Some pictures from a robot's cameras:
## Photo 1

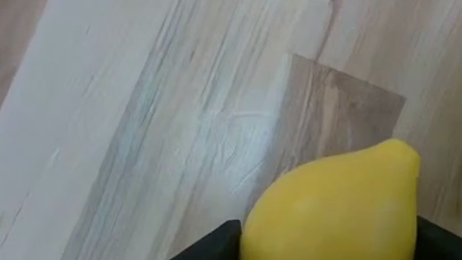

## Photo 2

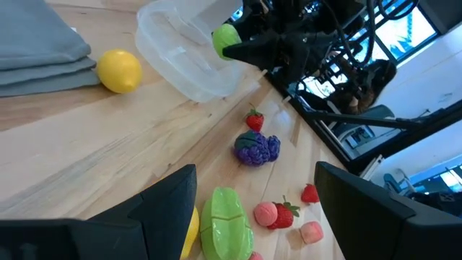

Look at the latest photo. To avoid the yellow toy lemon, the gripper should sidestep right.
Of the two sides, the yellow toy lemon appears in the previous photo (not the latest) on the right.
